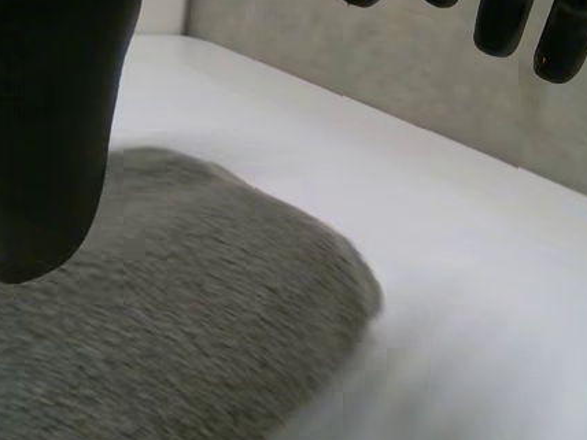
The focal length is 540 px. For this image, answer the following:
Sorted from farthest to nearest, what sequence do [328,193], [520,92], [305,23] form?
[305,23] > [520,92] > [328,193]

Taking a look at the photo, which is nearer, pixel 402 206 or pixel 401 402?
pixel 401 402

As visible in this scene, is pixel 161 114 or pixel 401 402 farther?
pixel 161 114

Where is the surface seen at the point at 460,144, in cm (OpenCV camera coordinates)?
(21.5, -9.8, 68.0)

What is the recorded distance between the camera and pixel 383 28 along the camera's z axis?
2.337 feet

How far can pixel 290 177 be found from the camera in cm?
48.9

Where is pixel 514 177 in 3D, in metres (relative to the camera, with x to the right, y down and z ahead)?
(0.257, -0.049, 0.607)

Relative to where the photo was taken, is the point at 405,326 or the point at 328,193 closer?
the point at 405,326

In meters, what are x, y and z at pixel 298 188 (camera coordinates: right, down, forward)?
(0.005, -0.028, 0.475)

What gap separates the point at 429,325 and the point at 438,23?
46.4cm

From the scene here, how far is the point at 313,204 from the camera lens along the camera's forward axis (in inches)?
17.78

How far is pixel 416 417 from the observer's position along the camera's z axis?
0.877 feet

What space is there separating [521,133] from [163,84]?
0.434 metres

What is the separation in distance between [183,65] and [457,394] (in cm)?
60.3

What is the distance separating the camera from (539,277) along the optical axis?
41.6cm

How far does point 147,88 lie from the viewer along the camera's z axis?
0.618m

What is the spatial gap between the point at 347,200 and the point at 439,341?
0.180m

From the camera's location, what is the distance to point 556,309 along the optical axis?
1.247 ft

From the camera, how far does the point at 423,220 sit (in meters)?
0.468

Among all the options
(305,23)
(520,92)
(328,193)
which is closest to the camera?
(328,193)

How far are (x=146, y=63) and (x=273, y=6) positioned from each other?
0.230m

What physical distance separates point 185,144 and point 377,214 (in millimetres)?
189

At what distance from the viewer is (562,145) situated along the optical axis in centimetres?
60.5
